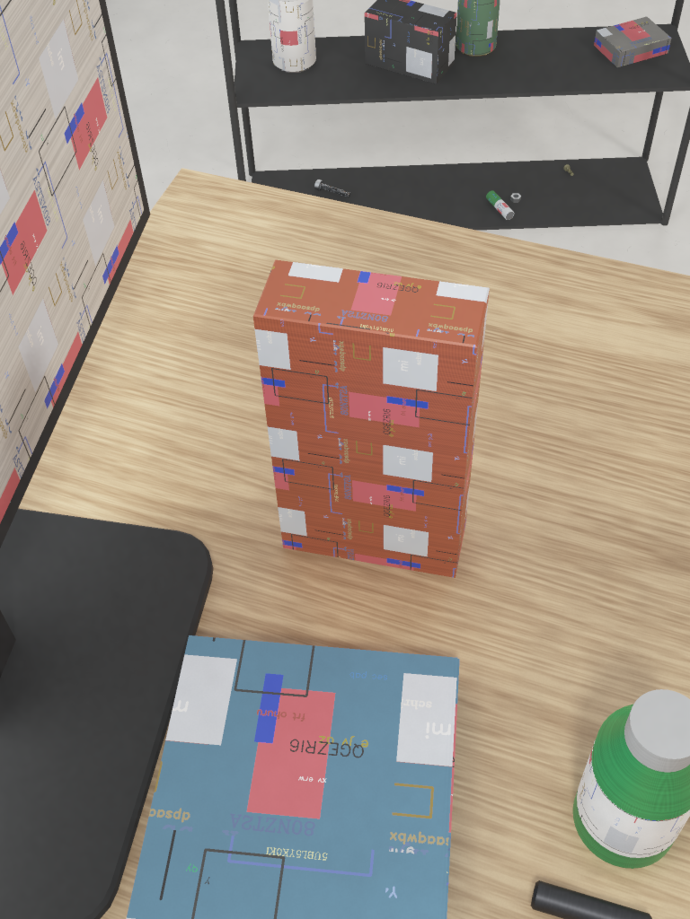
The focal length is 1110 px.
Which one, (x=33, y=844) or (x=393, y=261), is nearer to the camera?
(x=33, y=844)

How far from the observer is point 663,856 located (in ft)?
1.679

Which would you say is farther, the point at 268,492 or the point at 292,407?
the point at 268,492

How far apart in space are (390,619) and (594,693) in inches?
4.41

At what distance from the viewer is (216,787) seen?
0.512 m

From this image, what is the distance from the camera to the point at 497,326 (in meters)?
0.728

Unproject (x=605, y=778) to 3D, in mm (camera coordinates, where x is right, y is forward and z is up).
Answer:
(109, 461, -133)

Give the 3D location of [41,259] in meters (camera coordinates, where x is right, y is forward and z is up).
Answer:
(-0.145, 0.530, 0.096)

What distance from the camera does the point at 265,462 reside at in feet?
2.174

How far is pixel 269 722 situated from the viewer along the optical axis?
53.1 cm

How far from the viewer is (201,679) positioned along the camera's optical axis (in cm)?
54.6

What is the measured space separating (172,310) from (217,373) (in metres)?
0.068

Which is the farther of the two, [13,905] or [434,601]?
[434,601]

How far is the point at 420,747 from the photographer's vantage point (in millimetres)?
521

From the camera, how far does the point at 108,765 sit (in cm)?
53.6

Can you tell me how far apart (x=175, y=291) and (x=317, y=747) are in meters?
0.359

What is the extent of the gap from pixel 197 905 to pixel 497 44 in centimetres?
162.3
